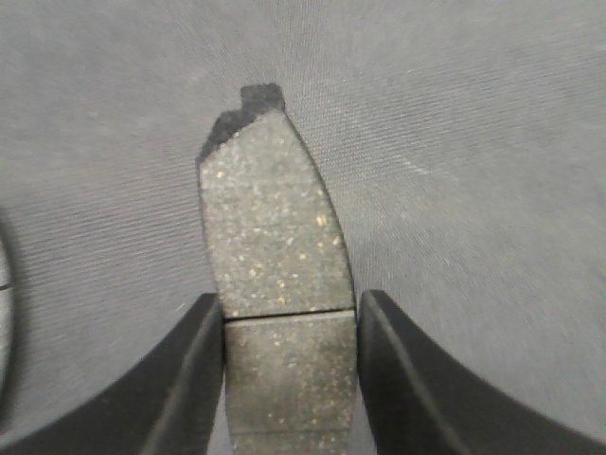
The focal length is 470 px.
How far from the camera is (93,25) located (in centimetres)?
26.3

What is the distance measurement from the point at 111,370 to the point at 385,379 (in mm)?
171

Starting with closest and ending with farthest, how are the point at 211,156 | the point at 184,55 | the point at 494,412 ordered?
the point at 494,412 → the point at 211,156 → the point at 184,55

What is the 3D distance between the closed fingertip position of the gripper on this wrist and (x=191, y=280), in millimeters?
126

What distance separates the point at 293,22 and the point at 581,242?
0.668 feet

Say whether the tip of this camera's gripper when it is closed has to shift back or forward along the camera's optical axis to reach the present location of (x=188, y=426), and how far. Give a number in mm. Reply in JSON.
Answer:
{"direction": "back", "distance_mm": 41}

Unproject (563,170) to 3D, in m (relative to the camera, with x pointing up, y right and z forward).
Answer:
(0.021, 0.155, 0.267)

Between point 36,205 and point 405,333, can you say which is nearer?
point 405,333

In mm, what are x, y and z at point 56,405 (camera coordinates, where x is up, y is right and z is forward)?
(-91, -108, 218)

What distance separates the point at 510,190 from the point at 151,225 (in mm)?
196

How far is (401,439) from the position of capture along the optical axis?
8.4 cm

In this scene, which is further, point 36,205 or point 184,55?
point 184,55

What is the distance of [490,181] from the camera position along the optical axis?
0.858ft

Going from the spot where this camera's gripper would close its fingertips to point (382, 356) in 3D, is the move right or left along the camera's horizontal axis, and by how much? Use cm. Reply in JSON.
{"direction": "right", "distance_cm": 1.9}

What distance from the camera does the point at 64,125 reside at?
9.77 inches

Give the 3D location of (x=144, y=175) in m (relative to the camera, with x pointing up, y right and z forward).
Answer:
(0.016, -0.076, 0.245)

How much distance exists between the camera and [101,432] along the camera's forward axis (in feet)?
0.207

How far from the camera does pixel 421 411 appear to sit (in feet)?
0.237

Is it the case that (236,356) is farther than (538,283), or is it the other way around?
(538,283)

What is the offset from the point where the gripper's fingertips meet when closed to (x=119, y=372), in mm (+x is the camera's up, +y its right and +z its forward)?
(-48, -81, 103)

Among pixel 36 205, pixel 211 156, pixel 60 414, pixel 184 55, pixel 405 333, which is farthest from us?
pixel 184 55

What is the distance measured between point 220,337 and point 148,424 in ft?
0.137

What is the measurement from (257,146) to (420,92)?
0.184m

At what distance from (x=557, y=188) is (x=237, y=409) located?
0.746 ft

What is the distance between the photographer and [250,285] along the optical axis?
4.60 inches

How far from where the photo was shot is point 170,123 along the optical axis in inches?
9.97

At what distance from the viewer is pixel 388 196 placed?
255mm
